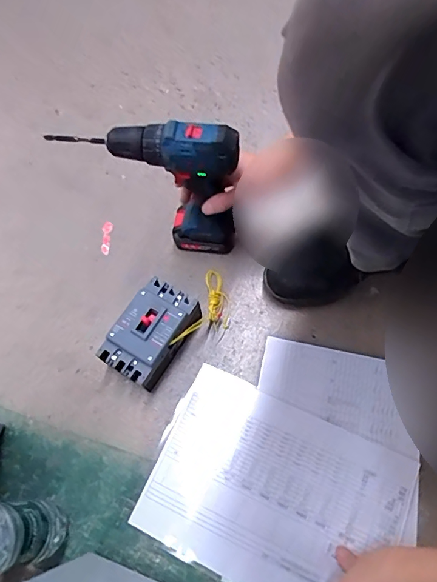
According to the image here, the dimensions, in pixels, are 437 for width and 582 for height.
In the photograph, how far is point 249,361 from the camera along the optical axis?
1.902 ft

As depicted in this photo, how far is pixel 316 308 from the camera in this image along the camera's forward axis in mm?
604

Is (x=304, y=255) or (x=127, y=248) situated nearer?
(x=304, y=255)

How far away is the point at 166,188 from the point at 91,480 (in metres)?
0.452

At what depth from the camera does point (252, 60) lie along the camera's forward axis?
2.619ft

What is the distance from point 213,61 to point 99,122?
246mm

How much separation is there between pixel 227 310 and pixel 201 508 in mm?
258

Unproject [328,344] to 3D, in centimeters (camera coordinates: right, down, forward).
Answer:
(15.2, 7.4, 58.8)

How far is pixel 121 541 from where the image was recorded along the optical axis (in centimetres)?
50.3

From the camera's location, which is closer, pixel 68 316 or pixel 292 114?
pixel 292 114

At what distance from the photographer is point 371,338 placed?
0.582m

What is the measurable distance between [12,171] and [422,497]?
2.642 ft

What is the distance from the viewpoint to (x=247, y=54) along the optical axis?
80.1 cm

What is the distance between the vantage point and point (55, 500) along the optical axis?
0.524 metres

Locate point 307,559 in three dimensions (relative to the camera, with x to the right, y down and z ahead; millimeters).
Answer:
(102, 308, 486)

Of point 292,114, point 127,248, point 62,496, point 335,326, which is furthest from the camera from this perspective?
point 127,248

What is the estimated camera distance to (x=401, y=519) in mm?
493

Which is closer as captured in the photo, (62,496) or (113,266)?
(62,496)

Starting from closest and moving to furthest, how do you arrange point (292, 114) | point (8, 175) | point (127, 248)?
point (292, 114) < point (127, 248) < point (8, 175)

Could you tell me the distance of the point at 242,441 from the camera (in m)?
0.538

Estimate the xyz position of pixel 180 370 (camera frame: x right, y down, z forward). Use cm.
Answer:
(-5.2, 11.0, 58.2)

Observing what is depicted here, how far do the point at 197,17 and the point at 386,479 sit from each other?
869 mm

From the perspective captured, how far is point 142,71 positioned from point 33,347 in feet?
1.828
